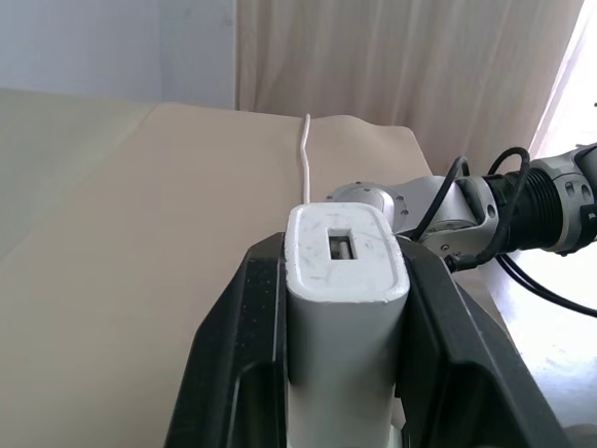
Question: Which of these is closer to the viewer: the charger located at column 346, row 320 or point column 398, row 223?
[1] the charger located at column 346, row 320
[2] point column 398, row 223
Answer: [1] the charger located at column 346, row 320

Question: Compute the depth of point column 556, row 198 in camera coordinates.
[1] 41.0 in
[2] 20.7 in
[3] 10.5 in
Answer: [3] 10.5 in

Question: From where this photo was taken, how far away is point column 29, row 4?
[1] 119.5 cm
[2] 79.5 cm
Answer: [2] 79.5 cm

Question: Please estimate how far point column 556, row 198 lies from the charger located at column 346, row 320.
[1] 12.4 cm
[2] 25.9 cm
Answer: [2] 25.9 cm

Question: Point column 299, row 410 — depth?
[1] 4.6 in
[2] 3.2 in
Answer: [2] 3.2 in

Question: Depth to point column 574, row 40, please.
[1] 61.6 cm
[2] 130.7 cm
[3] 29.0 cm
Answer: [2] 130.7 cm

